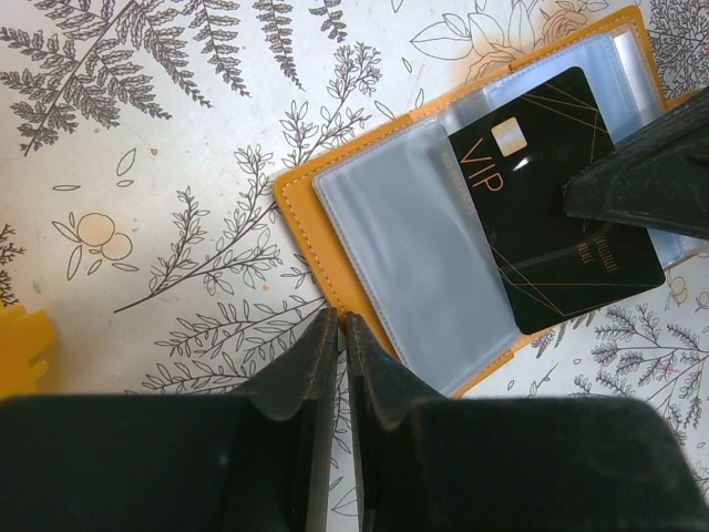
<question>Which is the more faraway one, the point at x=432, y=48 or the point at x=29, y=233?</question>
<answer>the point at x=432, y=48</answer>
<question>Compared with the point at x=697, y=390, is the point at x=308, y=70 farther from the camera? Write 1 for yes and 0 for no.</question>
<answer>0</answer>
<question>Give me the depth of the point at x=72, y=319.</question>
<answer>roughly 12.7 centimeters</answer>
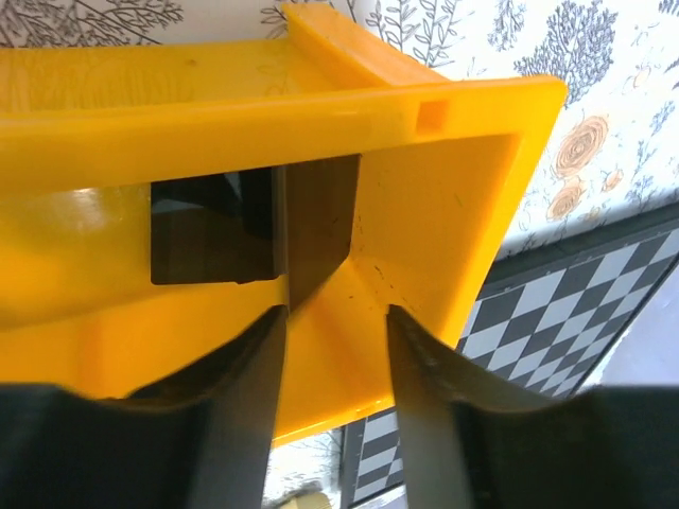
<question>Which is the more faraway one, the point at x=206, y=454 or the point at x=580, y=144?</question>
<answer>the point at x=580, y=144</answer>
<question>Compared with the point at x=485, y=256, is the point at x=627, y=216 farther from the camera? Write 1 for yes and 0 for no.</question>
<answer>1</answer>
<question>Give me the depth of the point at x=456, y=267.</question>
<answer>roughly 11.9 centimeters</answer>
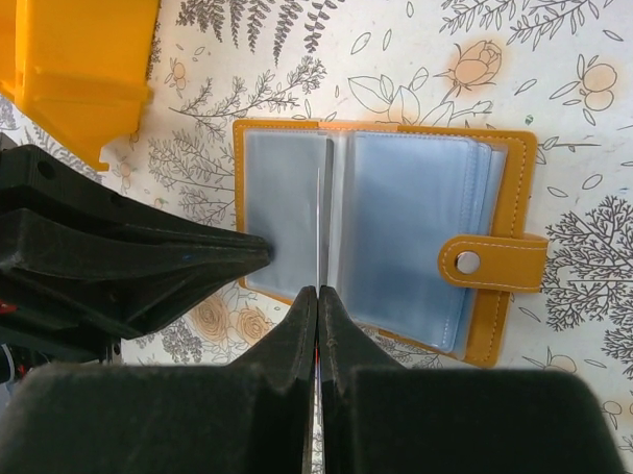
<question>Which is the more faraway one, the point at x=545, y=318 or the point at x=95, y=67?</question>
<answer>the point at x=95, y=67</answer>
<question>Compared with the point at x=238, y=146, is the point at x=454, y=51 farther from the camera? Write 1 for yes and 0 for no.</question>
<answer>0</answer>
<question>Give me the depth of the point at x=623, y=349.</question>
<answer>roughly 15.8 centimeters</answer>
